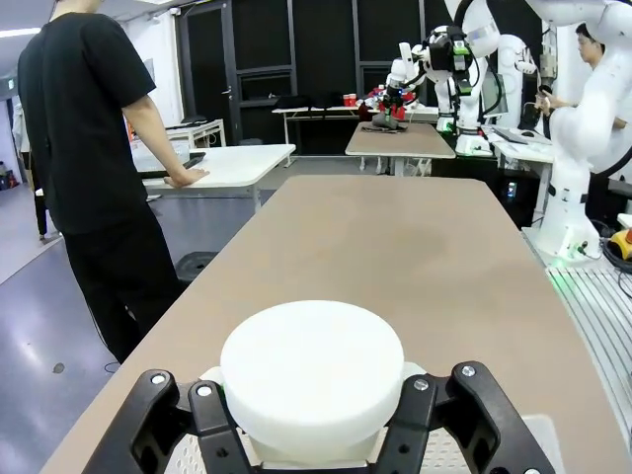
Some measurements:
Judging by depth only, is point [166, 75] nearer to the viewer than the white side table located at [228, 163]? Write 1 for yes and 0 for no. 0
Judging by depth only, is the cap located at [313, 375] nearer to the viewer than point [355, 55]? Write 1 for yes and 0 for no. 1
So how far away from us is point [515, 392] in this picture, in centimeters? 32.4 cm.
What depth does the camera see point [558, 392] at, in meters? 0.309 m.
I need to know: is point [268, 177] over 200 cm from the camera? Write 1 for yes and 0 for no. 1
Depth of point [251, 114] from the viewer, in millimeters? 5136 mm.
